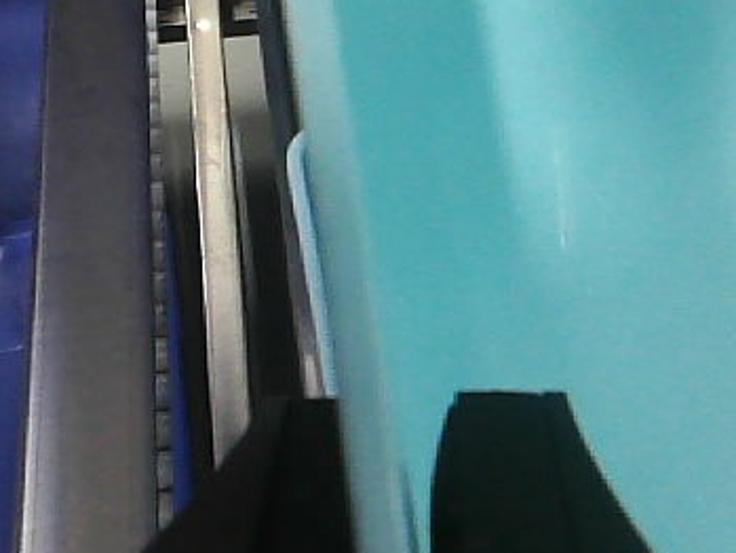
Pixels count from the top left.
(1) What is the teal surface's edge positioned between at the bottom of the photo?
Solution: It is between the two black gripper fingers.
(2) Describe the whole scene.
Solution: A smooth, shiny teal surface fills the right side of the view, with two dark gripper fingers at the bottom around its edge. On the left are long grey and metallic strips with a dark gap between them, and deep blue areas show at the far left.
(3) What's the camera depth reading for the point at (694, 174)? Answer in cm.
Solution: 20.5 centimeters
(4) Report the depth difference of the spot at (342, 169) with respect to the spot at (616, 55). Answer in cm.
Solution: -9.4 centimeters
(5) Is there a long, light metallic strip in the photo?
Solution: Yes, there is.
